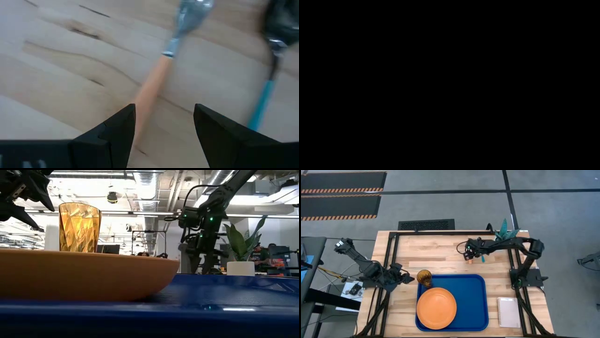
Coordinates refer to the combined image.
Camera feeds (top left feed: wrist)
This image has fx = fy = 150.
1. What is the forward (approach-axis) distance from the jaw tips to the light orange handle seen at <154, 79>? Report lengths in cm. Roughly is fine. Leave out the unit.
3
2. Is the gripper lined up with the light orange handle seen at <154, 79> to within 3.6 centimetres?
yes
